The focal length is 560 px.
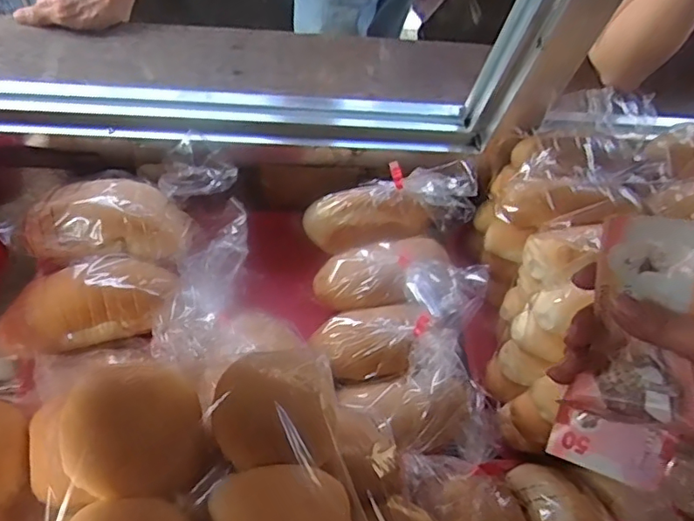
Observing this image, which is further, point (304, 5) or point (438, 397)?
point (304, 5)

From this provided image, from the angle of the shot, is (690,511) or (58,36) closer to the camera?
(690,511)

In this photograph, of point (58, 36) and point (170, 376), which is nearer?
point (170, 376)

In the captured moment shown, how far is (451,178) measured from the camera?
23.57 inches

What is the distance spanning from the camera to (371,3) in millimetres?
1114

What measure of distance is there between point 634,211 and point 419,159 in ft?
0.678

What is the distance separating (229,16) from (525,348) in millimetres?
1157

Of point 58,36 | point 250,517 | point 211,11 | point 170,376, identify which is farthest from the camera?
point 211,11

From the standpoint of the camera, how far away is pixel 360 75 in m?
0.757

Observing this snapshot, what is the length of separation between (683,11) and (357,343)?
1.912ft

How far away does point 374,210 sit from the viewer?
23.73 inches

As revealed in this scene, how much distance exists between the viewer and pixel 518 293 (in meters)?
0.588

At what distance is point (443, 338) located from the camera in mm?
489

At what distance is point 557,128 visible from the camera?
60.3 centimetres

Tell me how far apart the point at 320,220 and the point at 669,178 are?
13.03 inches

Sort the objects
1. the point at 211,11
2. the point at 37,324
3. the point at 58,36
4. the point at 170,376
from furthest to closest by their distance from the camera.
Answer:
the point at 211,11 > the point at 58,36 > the point at 37,324 > the point at 170,376

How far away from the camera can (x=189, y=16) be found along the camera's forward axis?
4.609ft

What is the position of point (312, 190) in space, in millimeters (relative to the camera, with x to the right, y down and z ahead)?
(-43, -75, 632)

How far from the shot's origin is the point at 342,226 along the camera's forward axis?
59.9 centimetres

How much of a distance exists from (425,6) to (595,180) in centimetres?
86.0

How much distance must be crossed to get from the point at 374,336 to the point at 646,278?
0.227m

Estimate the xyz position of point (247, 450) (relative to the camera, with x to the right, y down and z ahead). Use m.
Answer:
(-0.064, 0.121, 0.340)

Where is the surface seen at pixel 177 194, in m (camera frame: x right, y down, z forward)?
(-0.174, -0.066, 0.562)
